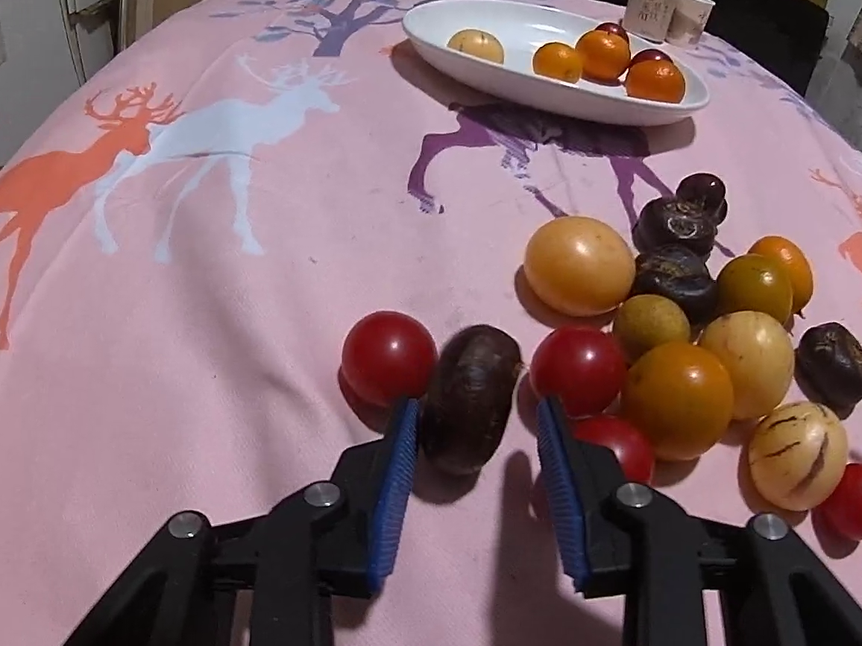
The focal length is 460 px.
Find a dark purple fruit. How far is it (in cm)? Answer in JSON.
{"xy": [468, 398], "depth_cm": 11.2}
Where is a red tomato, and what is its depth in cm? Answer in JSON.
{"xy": [388, 357], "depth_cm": 12.7}
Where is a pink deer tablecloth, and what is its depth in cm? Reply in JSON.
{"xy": [222, 267], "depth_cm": 15.7}
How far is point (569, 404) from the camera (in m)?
0.132
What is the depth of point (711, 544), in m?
0.067
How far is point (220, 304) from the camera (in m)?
0.148
